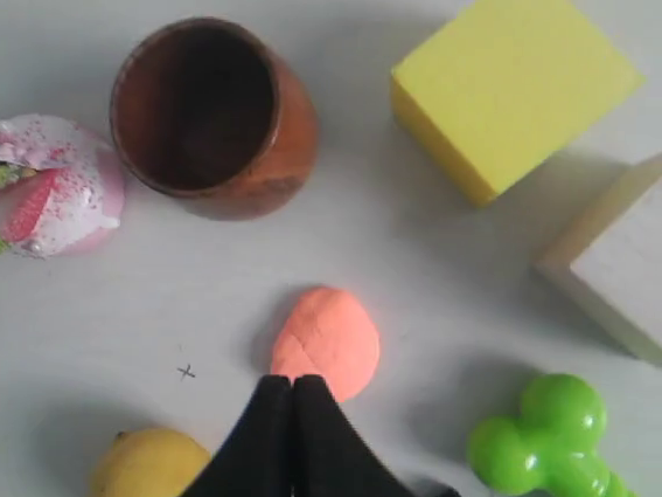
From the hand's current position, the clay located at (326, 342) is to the right.
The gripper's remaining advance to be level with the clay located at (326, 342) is 130 millimetres.
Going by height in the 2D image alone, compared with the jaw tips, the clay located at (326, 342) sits higher.
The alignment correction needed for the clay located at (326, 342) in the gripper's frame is 18 millimetres right and 54 millimetres down.
